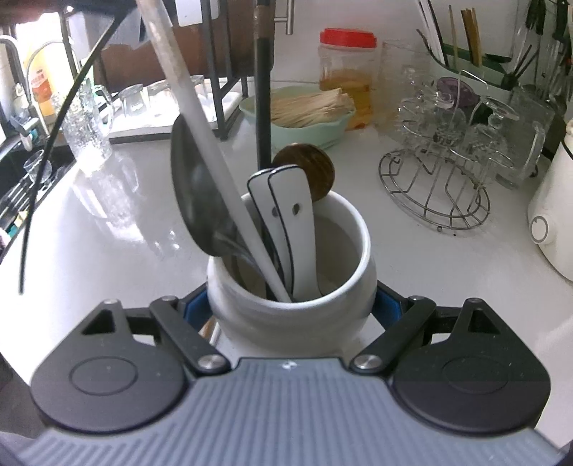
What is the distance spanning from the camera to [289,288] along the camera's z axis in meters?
0.106

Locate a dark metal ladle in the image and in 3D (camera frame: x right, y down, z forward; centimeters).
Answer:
(200, 194), at (-2.6, -0.8, 7.3)

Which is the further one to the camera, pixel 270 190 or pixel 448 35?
pixel 448 35

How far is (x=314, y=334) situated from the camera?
87mm

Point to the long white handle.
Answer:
(186, 108)

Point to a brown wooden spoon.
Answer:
(311, 169)

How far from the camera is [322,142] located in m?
0.347

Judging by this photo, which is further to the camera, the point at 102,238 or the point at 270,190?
the point at 102,238

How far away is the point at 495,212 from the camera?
29.3 centimetres

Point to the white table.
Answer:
[125,222]

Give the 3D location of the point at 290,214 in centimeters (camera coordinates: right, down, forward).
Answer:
(0.0, -0.2, 10.0)

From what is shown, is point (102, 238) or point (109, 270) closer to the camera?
point (109, 270)

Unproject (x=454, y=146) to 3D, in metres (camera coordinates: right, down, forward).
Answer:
(0.231, -0.105, 0.310)

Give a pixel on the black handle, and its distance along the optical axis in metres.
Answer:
(263, 90), 0.100 metres

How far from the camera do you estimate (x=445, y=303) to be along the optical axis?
0.214m

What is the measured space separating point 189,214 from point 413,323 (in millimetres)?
73

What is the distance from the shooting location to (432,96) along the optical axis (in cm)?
25.4

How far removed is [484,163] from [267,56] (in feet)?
1.076

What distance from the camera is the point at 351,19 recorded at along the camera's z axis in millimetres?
362

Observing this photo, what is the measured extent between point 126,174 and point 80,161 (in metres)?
0.129

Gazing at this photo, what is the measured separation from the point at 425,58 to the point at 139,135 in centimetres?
51.1

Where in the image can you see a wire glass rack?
[435, 186]

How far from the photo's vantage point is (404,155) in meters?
0.368
